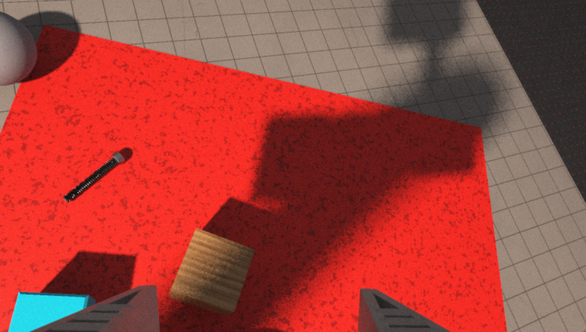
Moving straight along its axis, the tool tip reaches the level of the cube at x=212, y=273 after seventy-eight millimetres.
Only counting the approach direction, the bolt is forward of the fingertip plane by one hundred fifteen millimetres.
The straight-line distance between the gripper tips and the block at x=45, y=309 is one hundred seventeen millimetres.
In the gripper frame, the vertical correction needed to align with the bolt is ten millimetres up.
For pointing at point x=179, y=321, the required shift in the wrist image is down.
The fingertips would draw even with point x=164, y=317 after a forward move of eighty-seven millimetres.
The lateral correction needed for the bolt is to the left.
Moving straight along its axis, the tool tip reaches the level of point x=166, y=19 after one hundred ninety-eight millimetres.
